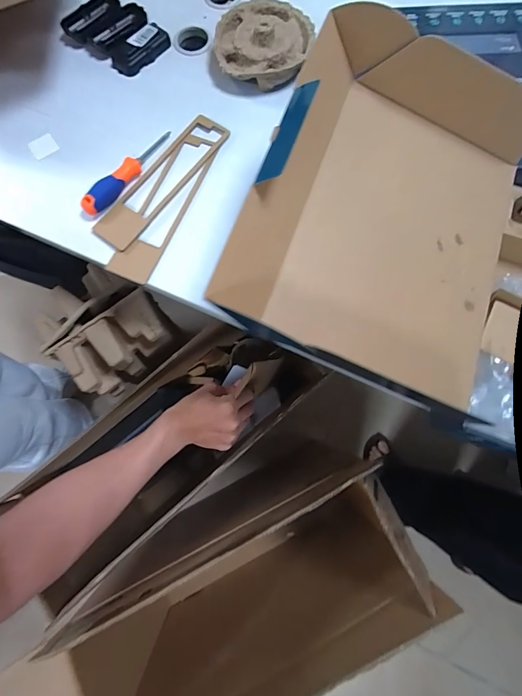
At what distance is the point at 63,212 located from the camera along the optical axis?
0.558 metres

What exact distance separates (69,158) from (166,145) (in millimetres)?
165

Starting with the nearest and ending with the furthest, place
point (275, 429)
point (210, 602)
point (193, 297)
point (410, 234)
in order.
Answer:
point (410, 234) → point (193, 297) → point (210, 602) → point (275, 429)

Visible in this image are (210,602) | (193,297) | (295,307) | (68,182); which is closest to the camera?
(295,307)

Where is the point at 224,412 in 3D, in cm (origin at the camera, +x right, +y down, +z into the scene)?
(-5.3, 8.2, 47.9)

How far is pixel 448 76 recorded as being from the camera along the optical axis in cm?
34.0

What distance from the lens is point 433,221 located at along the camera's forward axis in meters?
0.376

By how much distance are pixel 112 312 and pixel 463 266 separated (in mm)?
540

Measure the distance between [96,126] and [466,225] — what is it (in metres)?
0.548

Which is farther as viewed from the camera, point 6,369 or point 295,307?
point 6,369

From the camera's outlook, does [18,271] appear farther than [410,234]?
Yes

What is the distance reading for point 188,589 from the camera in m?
1.059

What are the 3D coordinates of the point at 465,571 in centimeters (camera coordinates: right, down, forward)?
(54.5, 58.9, 106.5)

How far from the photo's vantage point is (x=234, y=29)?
20.12 inches

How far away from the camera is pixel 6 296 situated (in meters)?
1.167

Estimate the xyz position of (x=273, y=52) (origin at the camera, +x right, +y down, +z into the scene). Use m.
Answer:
(0.018, -0.469, 0.490)

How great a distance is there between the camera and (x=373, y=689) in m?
1.078

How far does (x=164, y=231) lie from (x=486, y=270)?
40.9 cm

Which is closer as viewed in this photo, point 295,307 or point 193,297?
point 295,307

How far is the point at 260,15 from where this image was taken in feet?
1.666

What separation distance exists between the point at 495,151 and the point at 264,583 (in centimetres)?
101.6

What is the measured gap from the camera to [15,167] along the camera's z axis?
0.520 meters

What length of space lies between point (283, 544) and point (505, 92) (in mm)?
1099
